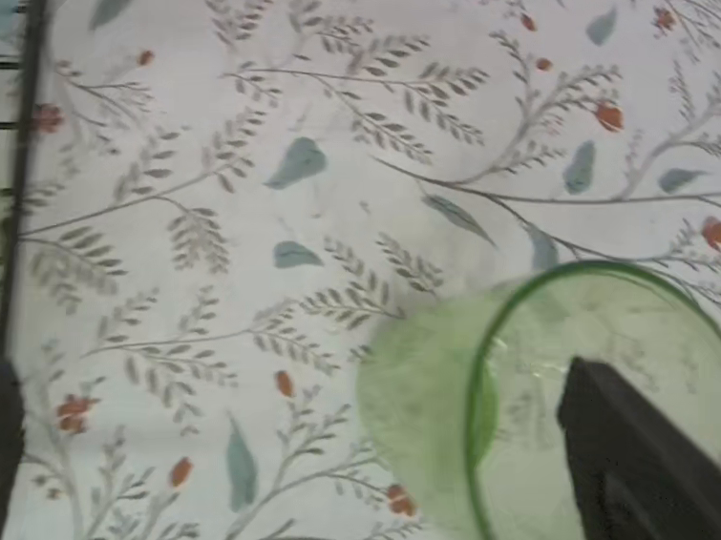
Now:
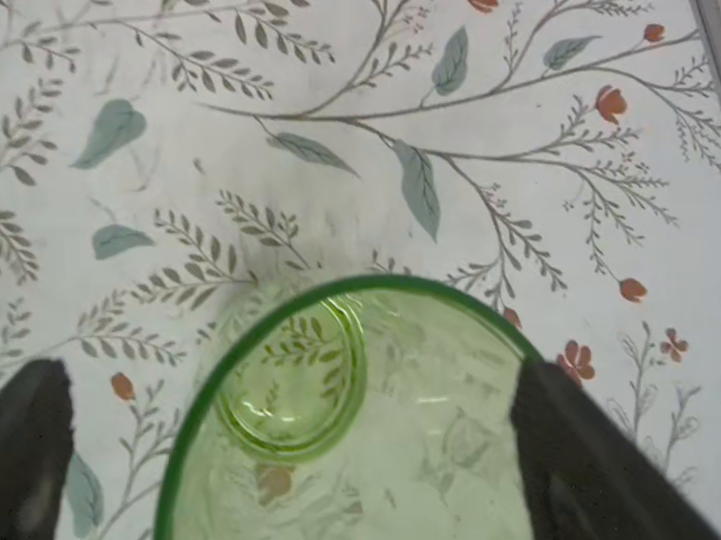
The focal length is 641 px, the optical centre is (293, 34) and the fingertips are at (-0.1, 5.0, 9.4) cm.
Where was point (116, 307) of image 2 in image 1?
[287, 312]
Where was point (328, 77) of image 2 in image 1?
[476, 157]
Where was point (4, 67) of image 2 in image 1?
[221, 92]
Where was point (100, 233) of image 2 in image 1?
[281, 246]
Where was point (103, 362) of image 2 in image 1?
[271, 357]
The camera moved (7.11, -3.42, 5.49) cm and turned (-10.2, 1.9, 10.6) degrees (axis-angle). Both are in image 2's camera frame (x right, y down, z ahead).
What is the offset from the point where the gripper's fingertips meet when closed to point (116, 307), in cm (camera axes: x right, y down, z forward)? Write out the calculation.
In image 1: (287, 312)
Lens distortion: small
With the camera's turn undone = (287, 312) rotated by (10.2, -1.9, -10.6) degrees = (305, 184)
Shift in x = 305 - 116 = 189 px
Pixels from centre = 305 - 293 = 12 px
Depth = (focal length * move right - pixels from centre * move ahead) / shift = (641 * 7.11 - 12 * 5.49) / 189 = (4557.51 - 65.88) / 189 = 4491.63 / 189 = 23.8 cm
Right of the camera ~ -6.6 cm
Down from the camera ~ 9.5 cm
From the fingertips = (right, down, depth) - fingertips = (-6.6, 9.5, 23.8) - (-0.1, 5.0, 9.4) = (-6.5, 4.5, 14.4) cm
Between the fingers? no
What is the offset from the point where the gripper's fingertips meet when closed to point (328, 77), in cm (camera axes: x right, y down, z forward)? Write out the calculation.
In image 1: (476, 157)
Lens distortion: small
With the camera's turn undone = (476, 157) rotated by (10.2, -1.9, -10.6) degrees = (460, 9)
Shift in x = 460 - 328 = 132 px
Pixels from centre = 460 - 293 = 167 px
Depth = (focal length * move right - pixels from centre * move ahead) / shift = (641 * 7.11 - 167 * 5.49) / 132 = (4557.51 - 916.83) / 132 = 3640.68 / 132 = 27.6 cm
Right of the camera = (x - centre x) * depth / focal length = (328 - 293) * 27.6 / 641 = 1.5 cm
Down from the camera = (y - centre y) * depth / focal length = (77 - 34) * 27.6 / 641 = 1.9 cm
From the fingertips = (right, down, depth) - fingertips = (1.5, 1.9, 27.6) - (-0.1, 5.0, 9.4) = (1.6, -3.1, 18.2) cm
Between the fingers? no
